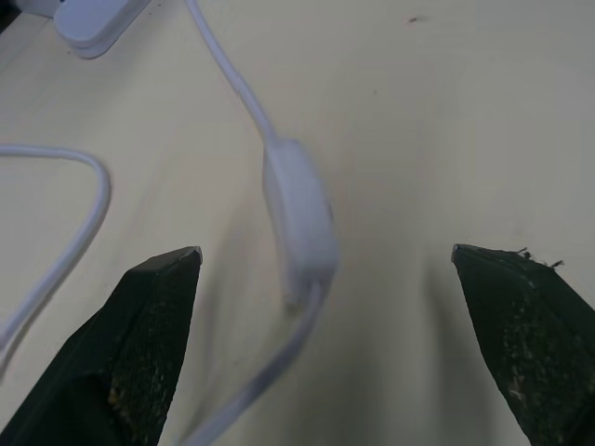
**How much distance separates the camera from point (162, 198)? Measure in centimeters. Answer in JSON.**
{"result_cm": 16.1}

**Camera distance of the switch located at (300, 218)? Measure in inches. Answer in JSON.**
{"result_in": 4.7}

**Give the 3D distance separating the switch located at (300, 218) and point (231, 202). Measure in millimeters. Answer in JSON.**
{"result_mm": 43}

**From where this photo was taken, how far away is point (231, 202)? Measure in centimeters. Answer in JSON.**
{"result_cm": 15.3}

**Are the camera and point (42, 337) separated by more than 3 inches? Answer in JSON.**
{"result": true}

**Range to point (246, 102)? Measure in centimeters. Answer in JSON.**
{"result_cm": 17.3}

